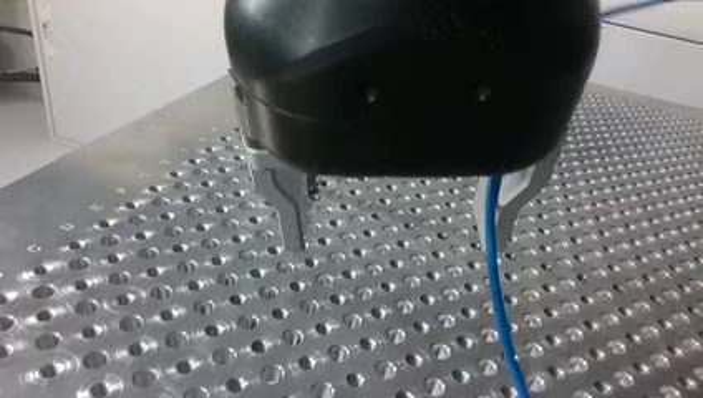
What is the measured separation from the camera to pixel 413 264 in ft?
0.869

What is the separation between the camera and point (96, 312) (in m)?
0.201

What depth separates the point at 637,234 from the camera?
13.29 inches

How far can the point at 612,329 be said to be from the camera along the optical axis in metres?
0.249

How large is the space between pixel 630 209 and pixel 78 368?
0.357 meters

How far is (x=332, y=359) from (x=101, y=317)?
9.2cm

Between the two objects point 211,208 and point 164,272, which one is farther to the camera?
point 211,208

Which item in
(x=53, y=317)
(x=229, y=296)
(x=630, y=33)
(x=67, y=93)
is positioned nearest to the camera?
(x=53, y=317)

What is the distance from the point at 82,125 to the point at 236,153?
146.0 centimetres

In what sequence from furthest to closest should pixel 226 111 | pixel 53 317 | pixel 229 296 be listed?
pixel 226 111 > pixel 229 296 > pixel 53 317

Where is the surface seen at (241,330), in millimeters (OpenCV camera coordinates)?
(-47, 47, 206)

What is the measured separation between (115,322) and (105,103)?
1.494m

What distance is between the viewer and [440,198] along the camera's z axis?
0.333 m

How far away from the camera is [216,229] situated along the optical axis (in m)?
0.260

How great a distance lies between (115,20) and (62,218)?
131.4 cm

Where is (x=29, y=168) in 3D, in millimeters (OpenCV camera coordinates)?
(-953, -135, 1467)

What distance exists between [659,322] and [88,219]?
0.295 m

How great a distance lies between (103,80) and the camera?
57.23 inches

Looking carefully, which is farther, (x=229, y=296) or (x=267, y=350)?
(x=229, y=296)

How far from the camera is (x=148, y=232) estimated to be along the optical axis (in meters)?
0.248

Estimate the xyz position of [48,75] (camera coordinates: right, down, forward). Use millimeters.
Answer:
(-916, -414, 1500)

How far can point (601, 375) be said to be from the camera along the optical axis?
22.1 centimetres
